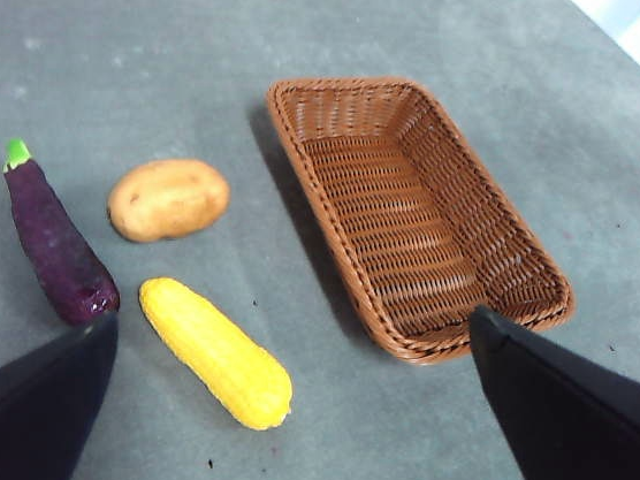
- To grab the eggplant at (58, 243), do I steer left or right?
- left
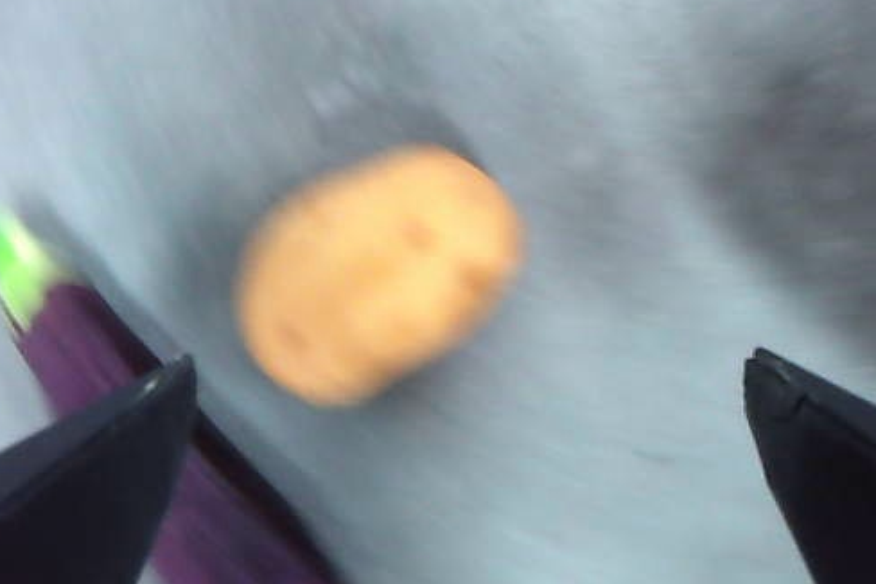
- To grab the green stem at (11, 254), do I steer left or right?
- left
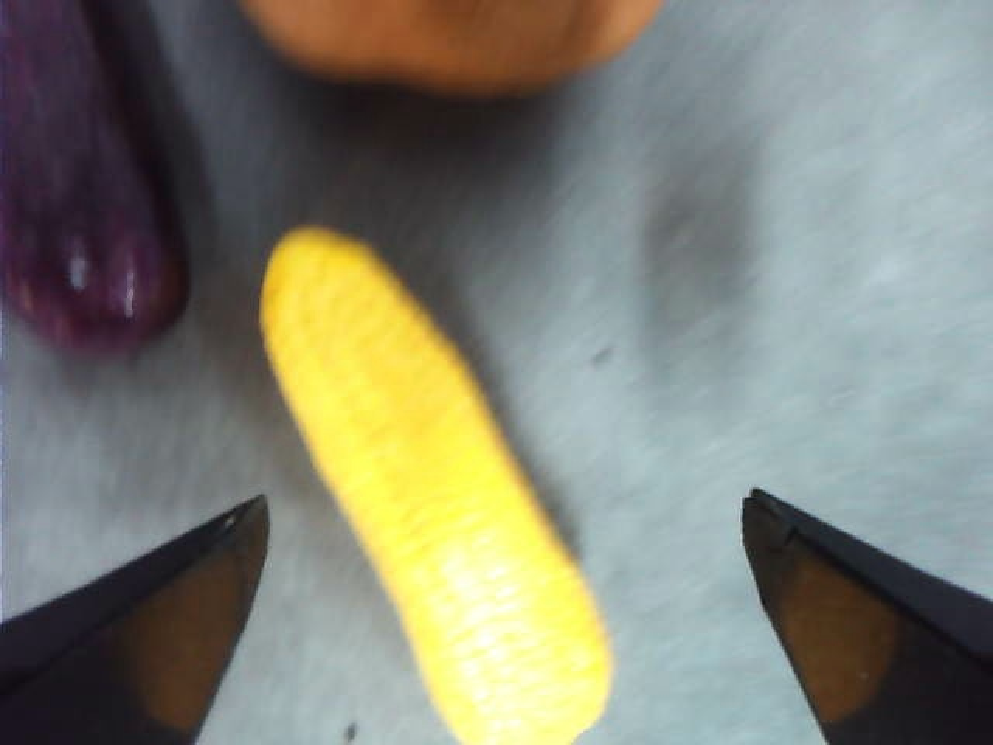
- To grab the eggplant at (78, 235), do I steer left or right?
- left
